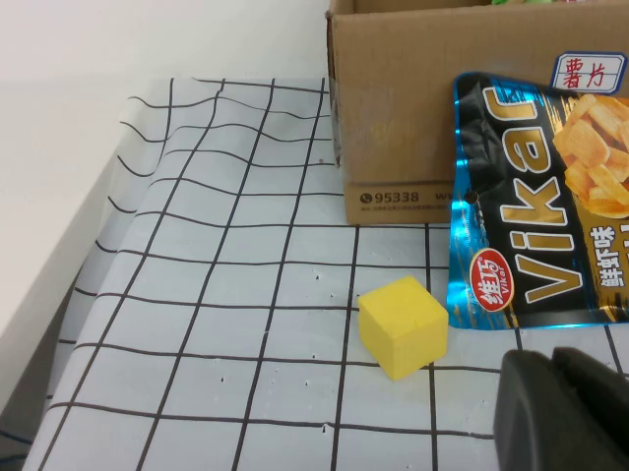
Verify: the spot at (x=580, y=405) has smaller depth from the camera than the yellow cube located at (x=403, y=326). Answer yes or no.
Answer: Yes.
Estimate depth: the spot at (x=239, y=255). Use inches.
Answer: Close to 17.1 in.
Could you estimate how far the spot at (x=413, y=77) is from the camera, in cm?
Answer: Close to 35.4 cm.
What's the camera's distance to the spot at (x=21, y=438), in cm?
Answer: Close to 33.8 cm.
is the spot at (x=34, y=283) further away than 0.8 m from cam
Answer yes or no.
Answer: No.
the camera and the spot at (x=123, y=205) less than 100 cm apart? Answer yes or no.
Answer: Yes.
